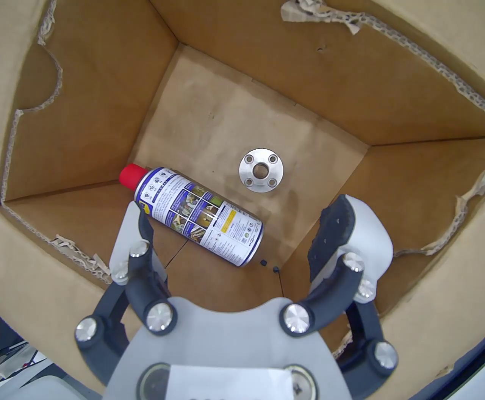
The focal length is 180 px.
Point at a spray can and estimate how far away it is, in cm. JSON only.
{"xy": [182, 204], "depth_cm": 21.0}
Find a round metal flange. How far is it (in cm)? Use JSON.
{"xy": [262, 167], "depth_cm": 24.6}
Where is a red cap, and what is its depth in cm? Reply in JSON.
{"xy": [132, 174], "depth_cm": 22.8}
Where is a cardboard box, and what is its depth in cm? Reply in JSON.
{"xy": [359, 116], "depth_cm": 17.5}
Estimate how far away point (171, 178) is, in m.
0.221
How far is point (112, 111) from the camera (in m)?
0.201
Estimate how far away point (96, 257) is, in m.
0.144
